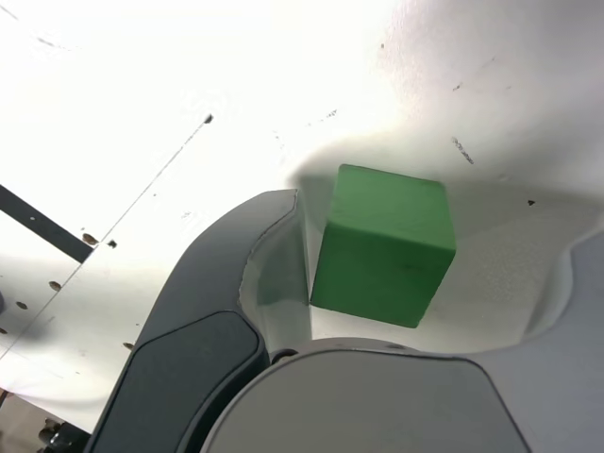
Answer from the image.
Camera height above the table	5.0 inches
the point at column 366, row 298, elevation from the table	1.8 inches
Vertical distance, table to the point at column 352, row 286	1.7 inches
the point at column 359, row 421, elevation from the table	4.1 inches
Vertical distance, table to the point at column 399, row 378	3.8 inches
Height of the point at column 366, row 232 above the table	1.6 inches
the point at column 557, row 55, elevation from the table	0.0 inches
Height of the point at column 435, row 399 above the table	3.9 inches
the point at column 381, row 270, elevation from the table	1.7 inches
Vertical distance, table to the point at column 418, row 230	1.4 inches
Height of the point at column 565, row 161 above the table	0.0 inches
